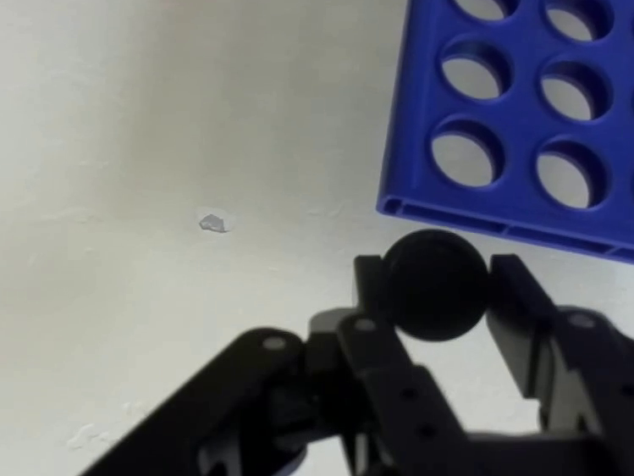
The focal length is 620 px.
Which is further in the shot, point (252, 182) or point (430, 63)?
point (252, 182)

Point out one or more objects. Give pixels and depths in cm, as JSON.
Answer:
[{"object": "black chip", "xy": [436, 288], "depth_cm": 16.9}]

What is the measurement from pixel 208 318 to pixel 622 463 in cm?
24.1

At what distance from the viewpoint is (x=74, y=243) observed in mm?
303

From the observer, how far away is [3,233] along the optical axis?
0.981ft

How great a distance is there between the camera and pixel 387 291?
5.98 inches

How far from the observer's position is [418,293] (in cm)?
16.8

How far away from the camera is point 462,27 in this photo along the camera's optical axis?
0.680ft

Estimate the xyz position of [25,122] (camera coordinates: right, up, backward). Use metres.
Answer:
(-0.146, 0.058, -0.314)

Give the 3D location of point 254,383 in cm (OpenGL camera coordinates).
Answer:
(-1.1, -2.5, -10.8)

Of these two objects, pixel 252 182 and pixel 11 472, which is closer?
pixel 11 472

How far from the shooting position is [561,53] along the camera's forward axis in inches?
8.23

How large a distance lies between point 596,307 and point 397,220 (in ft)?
0.390

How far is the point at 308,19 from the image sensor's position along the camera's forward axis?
0.350 meters

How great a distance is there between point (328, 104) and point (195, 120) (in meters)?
0.072

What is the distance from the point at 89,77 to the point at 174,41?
0.161 ft

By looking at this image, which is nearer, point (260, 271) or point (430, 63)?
point (430, 63)

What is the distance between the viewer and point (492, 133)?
20.0 cm
